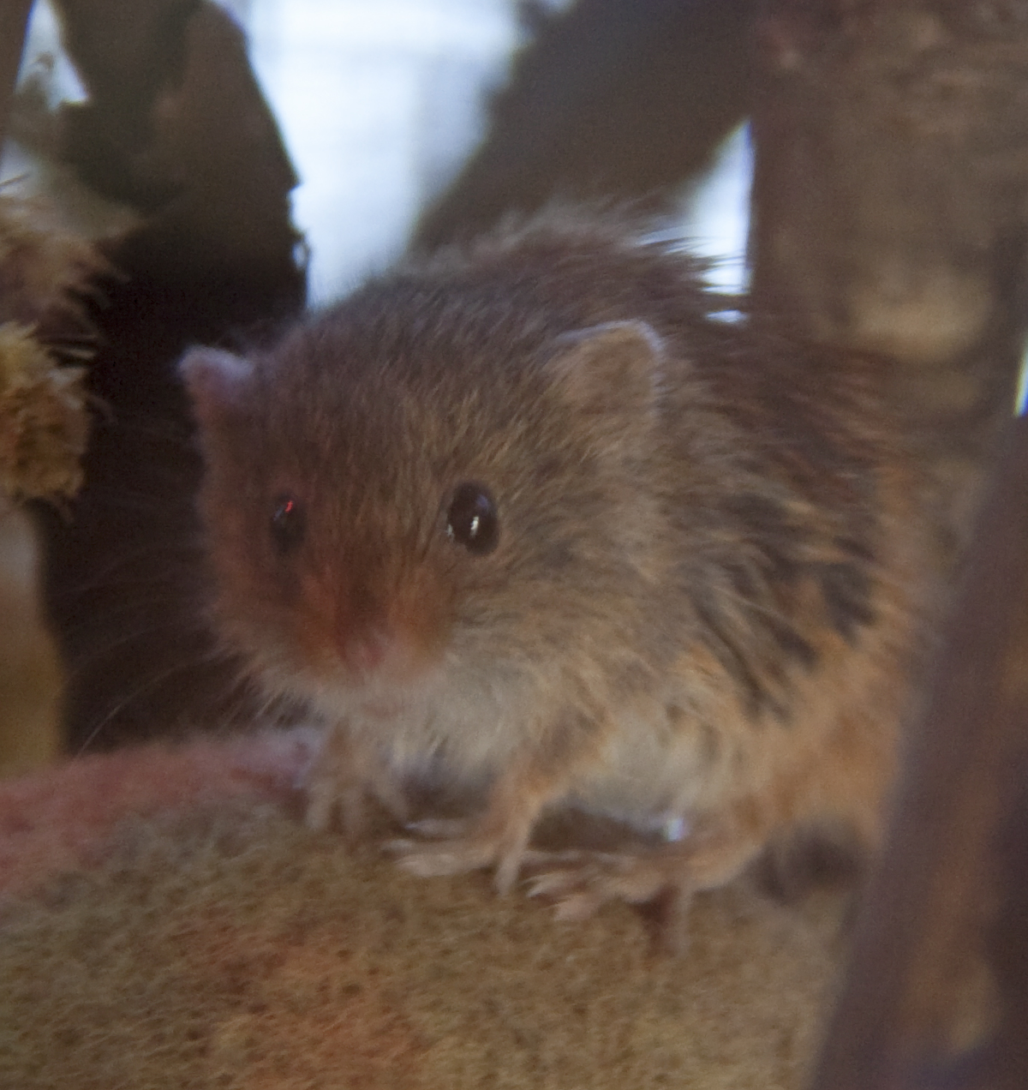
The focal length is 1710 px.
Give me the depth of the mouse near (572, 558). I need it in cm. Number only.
8.7

